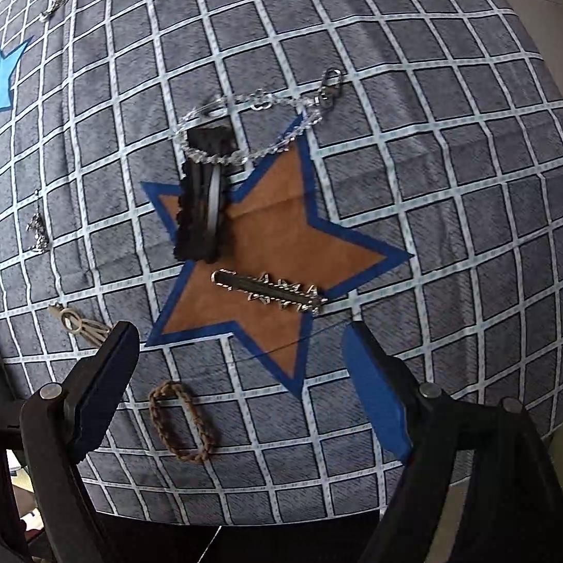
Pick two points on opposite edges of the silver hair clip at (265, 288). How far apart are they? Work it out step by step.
True span ≈ 6.6 cm
Endpoints: (211, 275), (324, 304)
Apparent span = sqrt((324 - 211)^2 + (304 - 275)^2) = 117 px
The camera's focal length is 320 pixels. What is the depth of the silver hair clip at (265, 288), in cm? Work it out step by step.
Depth = focal length * true span / apparent span = 320 * 6.6 / 117 = 18.1 cm
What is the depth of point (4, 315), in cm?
22.6
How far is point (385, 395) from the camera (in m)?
0.07
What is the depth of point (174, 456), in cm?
19.2
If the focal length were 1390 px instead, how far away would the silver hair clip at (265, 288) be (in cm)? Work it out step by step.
Depth = focal length * true span / apparent span = 1390 * 6.6 / 117 = 78.4 cm
